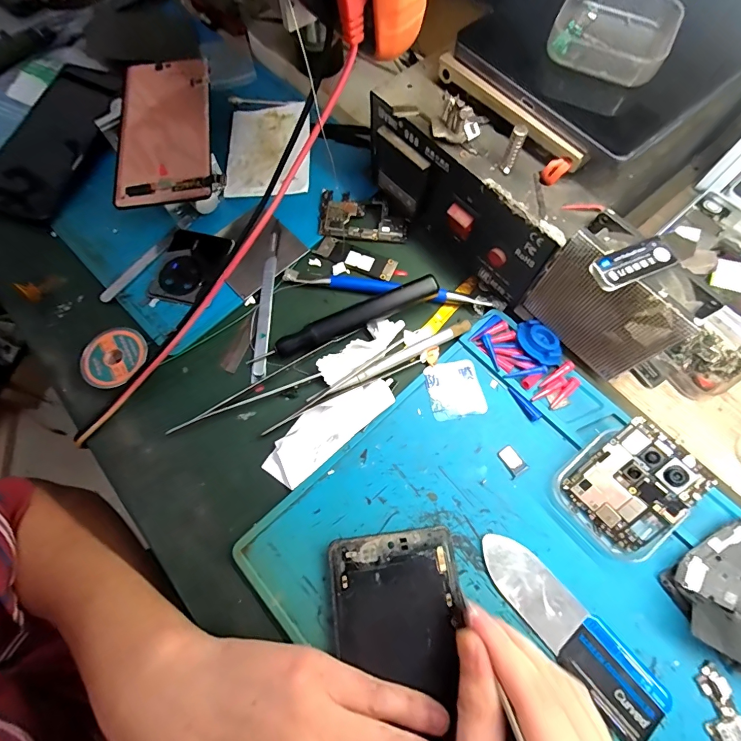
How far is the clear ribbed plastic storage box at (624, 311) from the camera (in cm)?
24.8
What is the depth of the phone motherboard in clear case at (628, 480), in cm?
23.8
